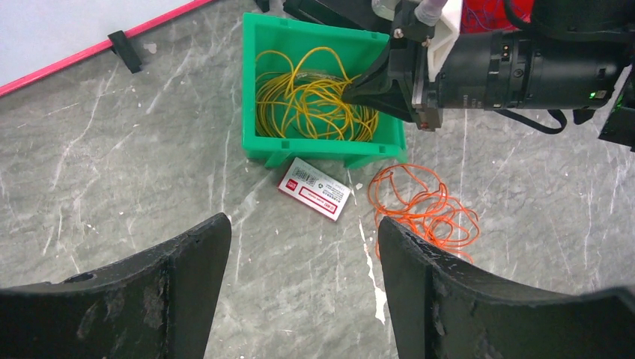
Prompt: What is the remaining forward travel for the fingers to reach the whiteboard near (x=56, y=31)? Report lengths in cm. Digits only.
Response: 18.1

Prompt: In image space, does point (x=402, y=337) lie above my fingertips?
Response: no

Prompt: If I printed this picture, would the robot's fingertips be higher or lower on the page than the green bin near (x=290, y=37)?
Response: lower

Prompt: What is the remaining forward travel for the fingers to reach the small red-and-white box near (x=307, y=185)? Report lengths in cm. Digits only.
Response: 12.5

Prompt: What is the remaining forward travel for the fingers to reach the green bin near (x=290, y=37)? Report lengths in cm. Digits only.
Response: 20.8

